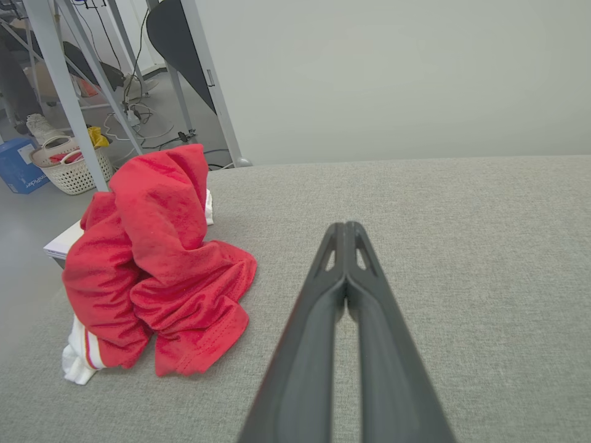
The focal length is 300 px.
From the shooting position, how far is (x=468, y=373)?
0.637 ft

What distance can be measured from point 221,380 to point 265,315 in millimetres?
57

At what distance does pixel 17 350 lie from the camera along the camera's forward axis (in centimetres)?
30.2

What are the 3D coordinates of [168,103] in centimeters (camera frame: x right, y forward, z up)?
(-86.3, 213.5, 81.0)

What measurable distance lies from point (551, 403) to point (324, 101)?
1.960ft

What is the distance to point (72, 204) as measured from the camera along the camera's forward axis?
4.148 ft

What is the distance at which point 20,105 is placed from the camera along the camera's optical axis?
5.699ft

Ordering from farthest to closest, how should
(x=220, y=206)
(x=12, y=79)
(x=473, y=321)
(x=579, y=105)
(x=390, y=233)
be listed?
(x=12, y=79), (x=579, y=105), (x=220, y=206), (x=390, y=233), (x=473, y=321)

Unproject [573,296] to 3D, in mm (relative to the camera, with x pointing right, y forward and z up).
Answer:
(222, 212, -61)

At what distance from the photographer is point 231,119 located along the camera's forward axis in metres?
0.707

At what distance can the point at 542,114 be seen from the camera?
0.528m

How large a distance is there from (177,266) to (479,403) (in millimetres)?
225

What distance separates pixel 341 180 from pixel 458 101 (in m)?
0.354

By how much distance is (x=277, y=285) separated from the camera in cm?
28.3

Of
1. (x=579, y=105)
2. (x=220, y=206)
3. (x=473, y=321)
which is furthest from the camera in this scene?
(x=579, y=105)

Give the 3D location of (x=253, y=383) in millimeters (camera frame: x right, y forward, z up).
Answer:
(-30, 223, -117)

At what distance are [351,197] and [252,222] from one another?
12.4cm

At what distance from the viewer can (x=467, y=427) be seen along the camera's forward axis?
0.174 m

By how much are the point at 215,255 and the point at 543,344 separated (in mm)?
258

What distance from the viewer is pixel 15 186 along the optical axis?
4.426 ft

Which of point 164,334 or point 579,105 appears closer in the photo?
point 164,334

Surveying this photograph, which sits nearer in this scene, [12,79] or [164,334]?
[164,334]

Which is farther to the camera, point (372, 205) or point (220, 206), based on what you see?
point (220, 206)
